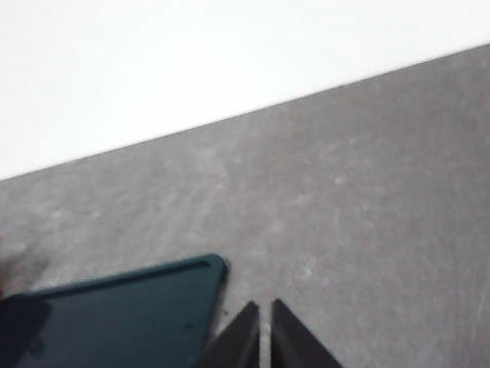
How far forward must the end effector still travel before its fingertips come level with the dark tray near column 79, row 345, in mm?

Roughly 225 millimeters ahead of the tips.

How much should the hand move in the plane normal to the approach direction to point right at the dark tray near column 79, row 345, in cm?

In the gripper's frame, pointing the fingers straight at the dark tray near column 79, row 345 calls for a shift of 15.7 centimeters to the left and 18.5 centimeters down.

